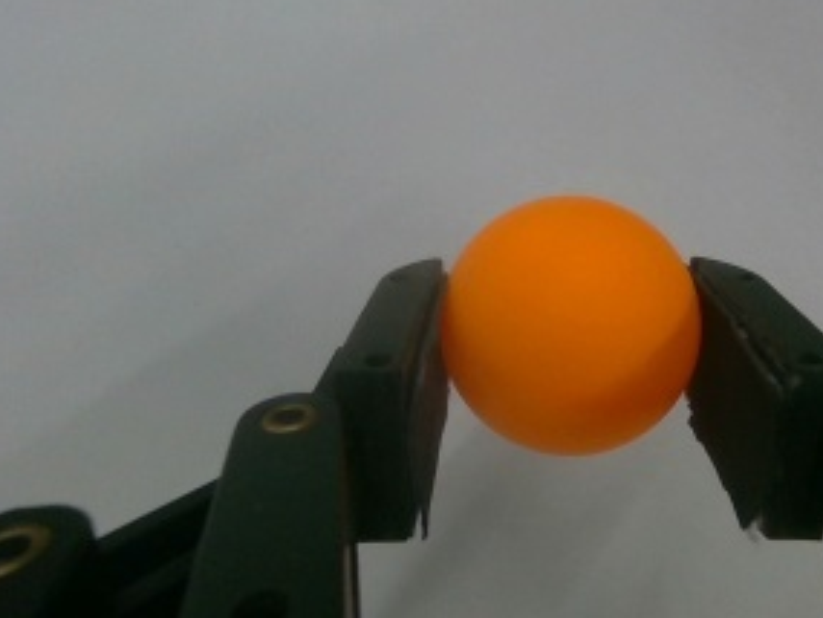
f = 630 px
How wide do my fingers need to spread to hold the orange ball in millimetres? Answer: 34
